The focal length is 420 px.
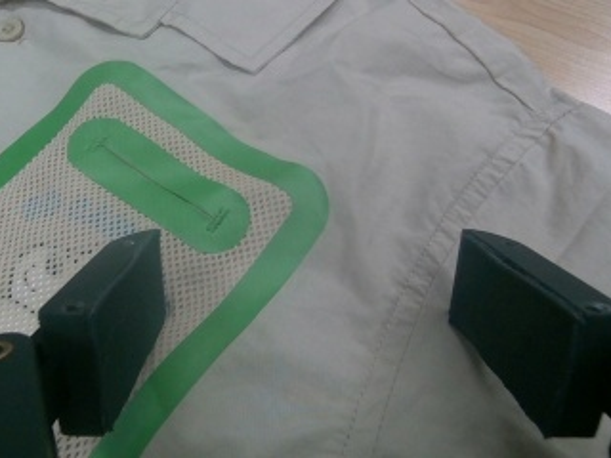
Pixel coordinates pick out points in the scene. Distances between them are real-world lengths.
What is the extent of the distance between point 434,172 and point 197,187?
7.1 cm

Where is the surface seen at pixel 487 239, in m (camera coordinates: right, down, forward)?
(0.036, 0.002, 0.084)

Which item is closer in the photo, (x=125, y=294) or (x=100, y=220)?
(x=125, y=294)

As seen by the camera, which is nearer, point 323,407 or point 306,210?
point 323,407

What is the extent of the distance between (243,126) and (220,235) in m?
0.037

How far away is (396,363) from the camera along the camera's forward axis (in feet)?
0.325

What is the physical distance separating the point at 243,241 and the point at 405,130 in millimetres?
66

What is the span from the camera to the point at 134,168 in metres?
0.116

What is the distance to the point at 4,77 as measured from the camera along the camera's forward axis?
0.427ft

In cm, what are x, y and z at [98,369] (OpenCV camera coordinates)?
(-3.1, 2.1, 6.0)

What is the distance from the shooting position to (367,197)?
0.123 metres

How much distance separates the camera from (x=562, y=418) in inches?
2.63

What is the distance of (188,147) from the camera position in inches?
4.73

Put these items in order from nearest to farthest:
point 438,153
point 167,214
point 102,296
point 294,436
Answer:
point 102,296 < point 294,436 < point 167,214 < point 438,153

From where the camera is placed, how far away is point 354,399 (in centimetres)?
9.4

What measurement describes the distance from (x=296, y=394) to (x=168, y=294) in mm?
39

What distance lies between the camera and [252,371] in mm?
96

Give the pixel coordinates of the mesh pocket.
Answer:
(88, 218)
